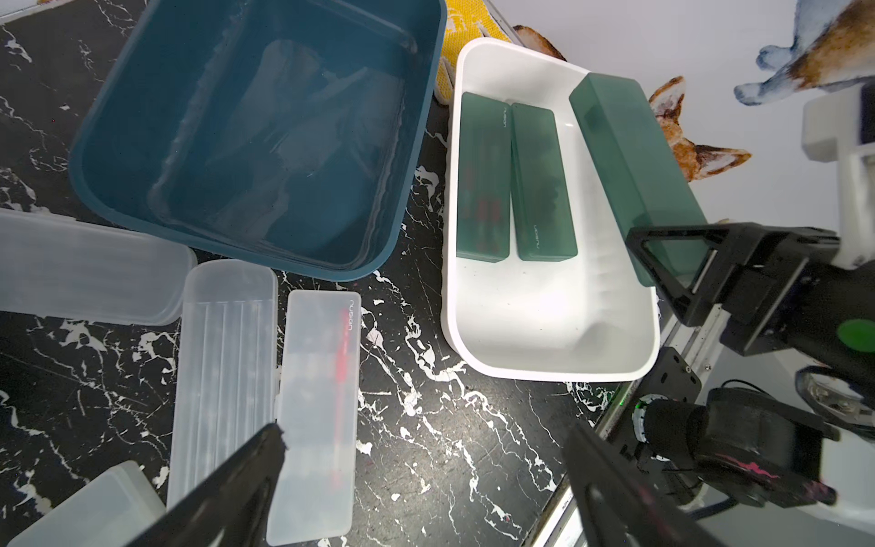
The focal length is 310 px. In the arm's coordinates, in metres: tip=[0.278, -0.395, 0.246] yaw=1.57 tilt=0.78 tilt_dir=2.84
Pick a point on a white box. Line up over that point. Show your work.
White box: at (543, 331)
Spot straight below the gripper: (362, 382)
Offset right in the image ≈ 0.212 m
Offset up in the image ≈ 0.050 m
Image right, in the arm's axes = (cos(yaw), sin(yaw)) = (cos(1.57), sin(1.57)) = (0.001, 1.000)
Image up, in the arm's axes = (-sin(yaw), cos(yaw)) = (-1.000, 0.001)
Move = offset right × image right + offset up × image up = 0.212 × (0.001, 1.000) + 0.050 × (-1.000, 0.001) = (-0.050, 0.212) m
New position = tip + move = (0.278, -0.395) + (-0.050, 0.212) = (0.228, -0.183) m
Length of the move = √((-0.050)² + 0.212²) = 0.218 m
Lined up already (within 0.02 m)? 0.218 ≥ 0.02, so no
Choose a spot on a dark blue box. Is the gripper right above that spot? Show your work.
Dark blue box: at (142, 71)
Spot straight below the gripper: (362, 382)
Offset right in the image ≈ -0.201 m
Offset up in the image ≈ 0.240 m
Image right, in the arm's axes = (cos(yaw), sin(yaw)) = (cos(1.57), sin(1.57)) = (0.001, 1.000)
Image up, in the arm's axes = (-sin(yaw), cos(yaw)) = (-1.000, 0.001)
Move = offset right × image right + offset up × image up = -0.201 × (0.001, 1.000) + 0.240 × (-1.000, 0.001) = (-0.240, -0.201) m
New position = tip + move = (0.278, -0.395) + (-0.240, -0.201) = (0.038, -0.596) m
Length of the move = √((-0.240)² + (-0.201)²) = 0.313 m
Lined up (within 0.02 m)? 0.313 ≥ 0.02, so no
